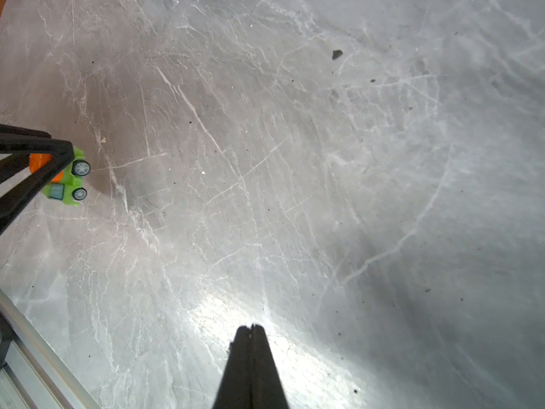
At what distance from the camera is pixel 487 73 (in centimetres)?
14.8

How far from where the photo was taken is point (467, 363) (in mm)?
134

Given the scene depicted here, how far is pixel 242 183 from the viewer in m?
0.188

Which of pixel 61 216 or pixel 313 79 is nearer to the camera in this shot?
pixel 313 79

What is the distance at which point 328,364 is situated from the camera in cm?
15.3

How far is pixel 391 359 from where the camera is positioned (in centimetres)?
14.4

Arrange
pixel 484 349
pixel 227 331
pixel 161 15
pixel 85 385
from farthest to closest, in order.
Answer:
pixel 161 15 → pixel 85 385 → pixel 227 331 → pixel 484 349

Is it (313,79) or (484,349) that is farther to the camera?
(313,79)

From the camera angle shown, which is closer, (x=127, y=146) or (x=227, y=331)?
(x=227, y=331)

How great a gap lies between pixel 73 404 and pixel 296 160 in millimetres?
277

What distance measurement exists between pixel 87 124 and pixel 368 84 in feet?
0.939

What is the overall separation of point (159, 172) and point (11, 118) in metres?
0.309

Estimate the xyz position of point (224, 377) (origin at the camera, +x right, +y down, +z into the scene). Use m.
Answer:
(-0.013, 0.044, 0.070)

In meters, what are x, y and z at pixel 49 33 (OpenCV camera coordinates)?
(-0.319, -0.229, 0.322)

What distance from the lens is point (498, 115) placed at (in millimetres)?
144

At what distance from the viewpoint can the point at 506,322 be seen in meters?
0.132

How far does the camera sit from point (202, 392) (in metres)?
0.176

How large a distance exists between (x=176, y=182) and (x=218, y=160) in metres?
0.044

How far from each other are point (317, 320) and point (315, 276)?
0.024 metres

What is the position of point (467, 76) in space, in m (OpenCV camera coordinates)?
(0.110, -0.068, 0.151)

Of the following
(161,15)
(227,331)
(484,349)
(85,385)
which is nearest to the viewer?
(484,349)

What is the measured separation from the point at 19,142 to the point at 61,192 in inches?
2.45

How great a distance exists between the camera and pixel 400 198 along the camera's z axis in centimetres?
15.3
